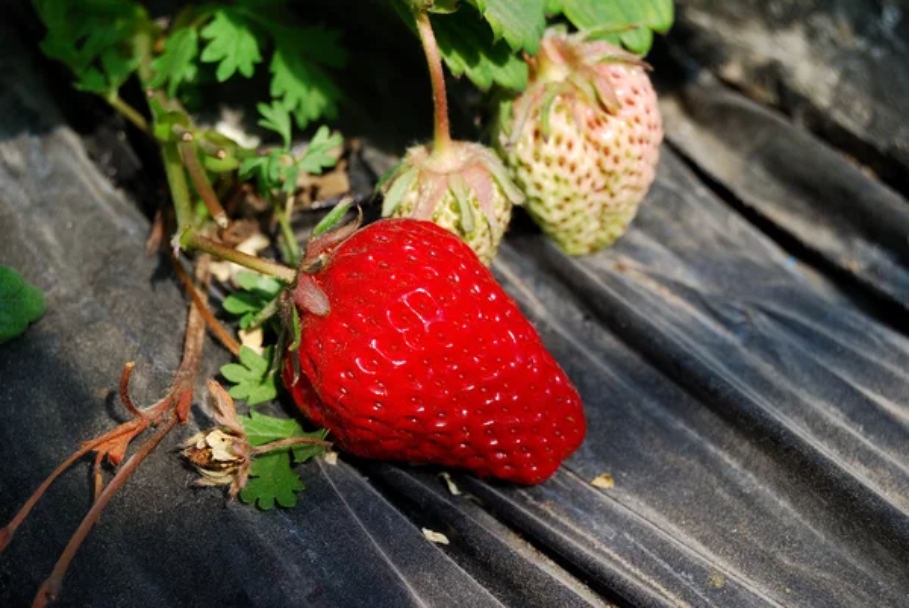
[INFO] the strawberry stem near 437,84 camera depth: 23.5 centimeters
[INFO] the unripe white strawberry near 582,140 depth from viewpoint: 24.8 centimeters
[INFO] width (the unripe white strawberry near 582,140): 2.9 centimeters
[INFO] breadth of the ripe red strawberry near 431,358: 3.4 centimeters
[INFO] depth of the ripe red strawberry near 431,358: 21.5 centimeters
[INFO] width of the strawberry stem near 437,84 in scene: 0.2 centimeters
